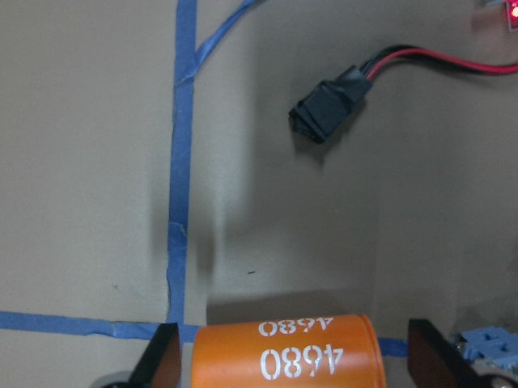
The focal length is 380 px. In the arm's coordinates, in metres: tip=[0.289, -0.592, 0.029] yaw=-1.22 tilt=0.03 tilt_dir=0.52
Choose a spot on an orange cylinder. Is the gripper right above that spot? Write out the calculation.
Orange cylinder: pixel (322, 352)
Spot straight below the gripper: (288, 319)
Gap right in the image ≈ 0.013 m
Gap up in the image ≈ -0.009 m
Image right, in the arm's axes = (cos(yaw), sin(yaw)) = (cos(-1.22), sin(-1.22)) = (0.344, -0.939)
Image up, in the arm's axes = (-sin(yaw), cos(yaw)) = (0.939, 0.344)
Move = gap right × image right + gap up × image up = 0.013 × (0.344, -0.939) + (-0.009) × (0.939, 0.344) = (-0.004, -0.015) m
New position = tip + move = (0.289, -0.592) + (-0.004, -0.015) = (0.285, -0.607) m
Length of the move = √((-0.004)² + (-0.015)²) = 0.016 m
Lined up (within 0.02 m)? 0.016 < 0.02, so yes
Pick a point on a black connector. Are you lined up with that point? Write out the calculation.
Black connector: pixel (317, 115)
Spot straight below the gripper: (288, 319)
Gap right in the image ≈ 0.014 m
Gap up in the image ≈ 0.092 m
Image right, in the arm's axes = (cos(yaw), sin(yaw)) = (cos(-1.22), sin(-1.22)) = (0.344, -0.939)
Image up, in the arm's axes = (-sin(yaw), cos(yaw)) = (0.939, 0.344)
Move = gap right × image right + gap up × image up = 0.014 × (0.344, -0.939) + 0.092 × (0.939, 0.344) = (0.091, 0.019) m
New position = tip + move = (0.289, -0.592) + (0.091, 0.019) = (0.380, -0.573) m
Length of the move = √(0.091² + 0.019²) = 0.093 m
Lined up (within 0.02 m)? 0.093 ≥ 0.02, so no
